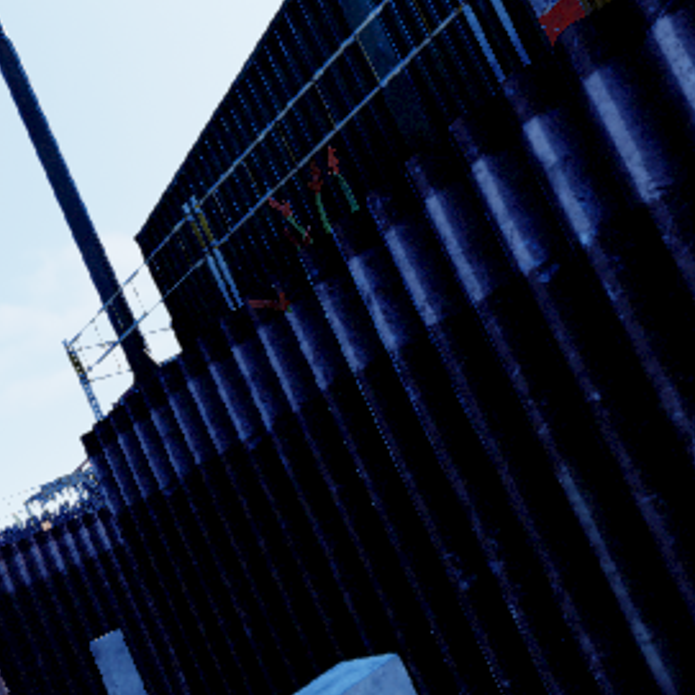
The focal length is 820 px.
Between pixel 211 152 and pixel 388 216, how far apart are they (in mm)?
4344

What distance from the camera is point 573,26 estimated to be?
550 cm

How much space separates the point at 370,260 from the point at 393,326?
0.61 m

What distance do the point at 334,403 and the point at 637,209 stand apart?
3.31 metres

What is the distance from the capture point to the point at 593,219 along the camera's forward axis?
5687 mm

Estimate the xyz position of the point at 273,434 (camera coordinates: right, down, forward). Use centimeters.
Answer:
(-79, 92, 845)

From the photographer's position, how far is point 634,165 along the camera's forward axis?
540cm

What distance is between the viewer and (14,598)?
21246mm

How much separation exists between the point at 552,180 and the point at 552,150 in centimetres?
20

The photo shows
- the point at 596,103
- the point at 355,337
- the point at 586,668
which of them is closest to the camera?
the point at 596,103

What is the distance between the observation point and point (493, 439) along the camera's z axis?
259 inches

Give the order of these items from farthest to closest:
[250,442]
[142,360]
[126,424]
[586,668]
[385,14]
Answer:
[142,360]
[126,424]
[250,442]
[385,14]
[586,668]

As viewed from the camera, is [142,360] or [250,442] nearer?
[250,442]

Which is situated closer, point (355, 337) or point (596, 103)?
point (596, 103)

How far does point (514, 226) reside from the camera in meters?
6.07

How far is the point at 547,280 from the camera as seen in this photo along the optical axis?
236 inches

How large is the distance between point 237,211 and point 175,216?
1.56 m

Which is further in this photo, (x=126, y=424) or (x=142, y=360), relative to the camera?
(x=142, y=360)

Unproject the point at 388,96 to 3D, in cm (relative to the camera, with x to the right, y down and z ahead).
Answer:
(36, -232, 785)

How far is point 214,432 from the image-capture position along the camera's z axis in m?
9.15

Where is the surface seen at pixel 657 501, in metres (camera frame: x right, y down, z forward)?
(2.15, 1.09, 5.77)

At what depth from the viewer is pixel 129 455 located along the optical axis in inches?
417

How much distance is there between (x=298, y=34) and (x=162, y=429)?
4.72 metres
